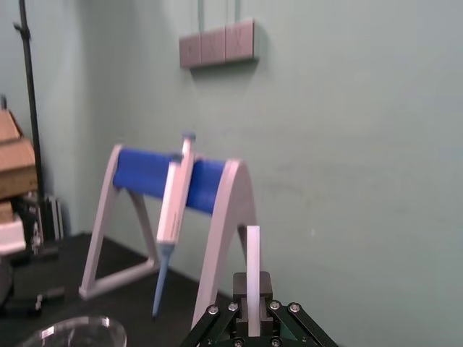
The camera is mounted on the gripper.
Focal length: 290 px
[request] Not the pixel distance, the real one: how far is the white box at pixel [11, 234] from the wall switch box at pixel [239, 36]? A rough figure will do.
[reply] ~59 in
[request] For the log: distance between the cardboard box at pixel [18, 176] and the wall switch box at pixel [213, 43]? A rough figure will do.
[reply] ~55 in
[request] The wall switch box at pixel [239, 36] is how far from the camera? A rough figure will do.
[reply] ~28 in
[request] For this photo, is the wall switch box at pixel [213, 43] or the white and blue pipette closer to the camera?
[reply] the white and blue pipette
